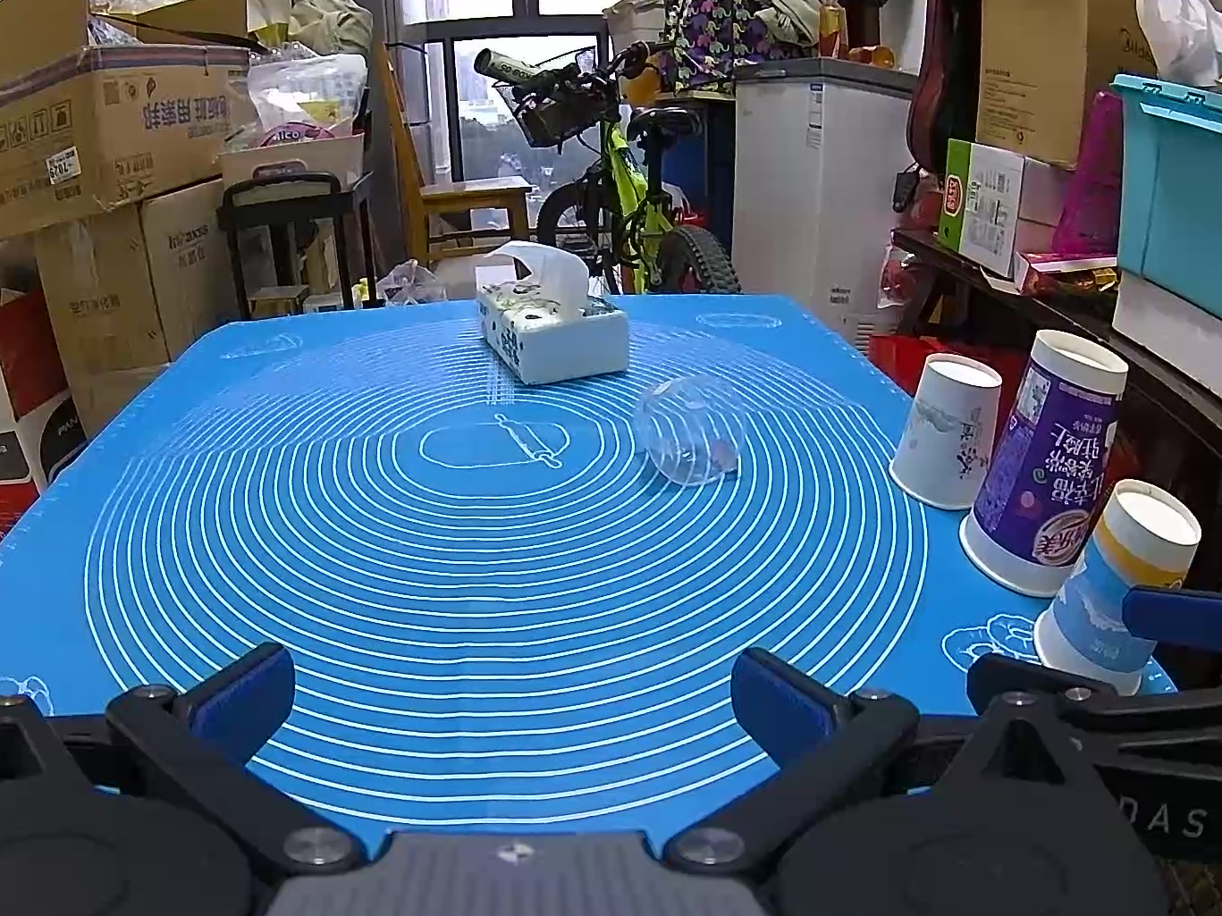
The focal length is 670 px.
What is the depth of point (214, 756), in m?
0.073
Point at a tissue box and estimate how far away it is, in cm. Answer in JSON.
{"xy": [550, 329], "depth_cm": 48.2}
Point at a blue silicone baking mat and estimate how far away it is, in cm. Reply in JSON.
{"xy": [248, 534], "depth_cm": 35.2}
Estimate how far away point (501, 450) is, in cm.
42.0
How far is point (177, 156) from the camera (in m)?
0.788
